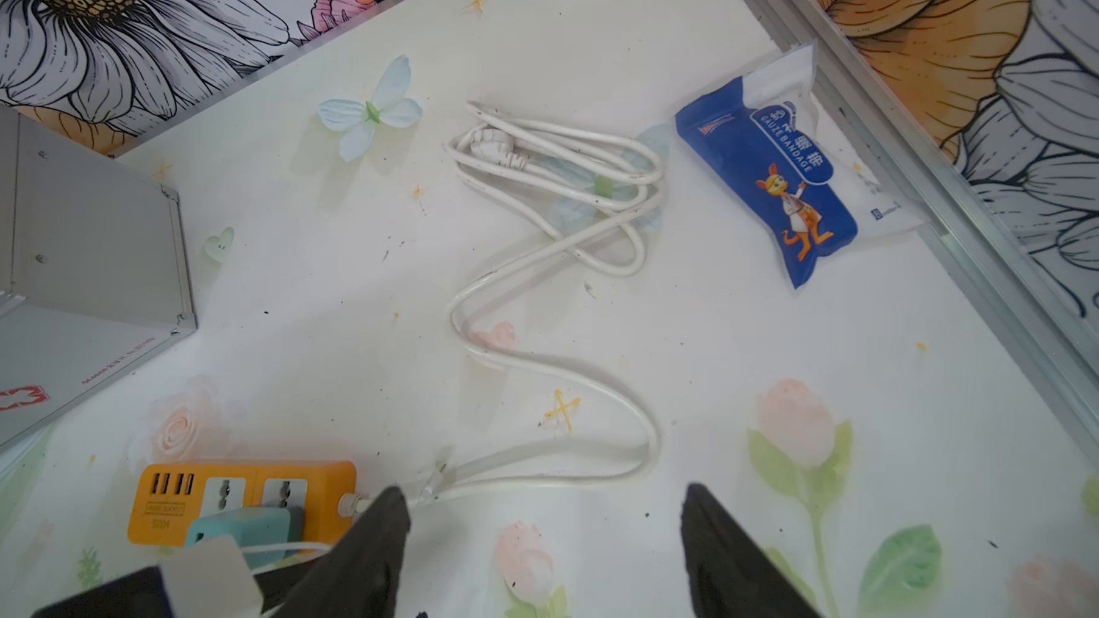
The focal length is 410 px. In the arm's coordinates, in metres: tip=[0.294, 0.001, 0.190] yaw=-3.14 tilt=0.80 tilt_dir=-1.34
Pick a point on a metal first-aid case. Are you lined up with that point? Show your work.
Metal first-aid case: at (79, 291)
Where the gripper would land if it went straight down: (610, 443)
Error right in the image ≈ -0.369 m
Error up in the image ≈ 0.092 m
Image right, in the arm's axes = (cos(yaw), sin(yaw)) = (cos(-3.14), sin(-3.14)) = (-1.000, -0.002)
Image up, in the arm's axes = (-sin(yaw), cos(yaw)) = (0.002, -1.000)
Move = error right × image right + error up × image up = -0.369 × (-1.000, -0.002) + 0.092 × (0.002, -1.000) = (0.369, -0.091) m
Goal = tip + move = (0.294, 0.001) + (0.369, -0.091) = (0.663, -0.090) m
Length of the move = √(0.369² + (-0.091)²) = 0.380 m
Lined up (within 0.02 m)? 0.380 ≥ 0.02, so no
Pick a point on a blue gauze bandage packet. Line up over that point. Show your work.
Blue gauze bandage packet: at (746, 125)
Where the gripper would land if it went straight down: (610, 443)
Error right in the image ≈ 0.102 m
Error up in the image ≈ 0.195 m
Image right, in the arm's axes = (cos(yaw), sin(yaw)) = (cos(-3.14), sin(-3.14)) = (-1.000, -0.002)
Image up, in the arm's axes = (-sin(yaw), cos(yaw)) = (0.002, -1.000)
Move = error right × image right + error up × image up = 0.102 × (-1.000, -0.002) + 0.195 × (0.002, -1.000) = (-0.102, -0.195) m
Goal = tip + move = (0.294, 0.001) + (-0.102, -0.195) = (0.192, -0.194) m
Length of the move = √((-0.102)² + (-0.195)²) = 0.220 m
Lined up already (within 0.02 m)? 0.220 ≥ 0.02, so no
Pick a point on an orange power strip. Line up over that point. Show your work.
Orange power strip: at (185, 492)
Where the gripper would land if it went straight down: (610, 443)
Error right in the image ≈ -0.303 m
Error up in the image ≈ -0.037 m
Image right, in the arm's axes = (cos(yaw), sin(yaw)) = (cos(-3.14), sin(-3.14)) = (-1.000, -0.002)
Image up, in the arm's axes = (-sin(yaw), cos(yaw)) = (0.002, -1.000)
Move = error right × image right + error up × image up = -0.303 × (-1.000, -0.002) + (-0.037) × (0.002, -1.000) = (0.303, 0.038) m
Goal = tip + move = (0.294, 0.001) + (0.303, 0.038) = (0.597, 0.039) m
Length of the move = √(0.303² + 0.038²) = 0.305 m
Lined up already (within 0.02 m)? 0.305 ≥ 0.02, so no
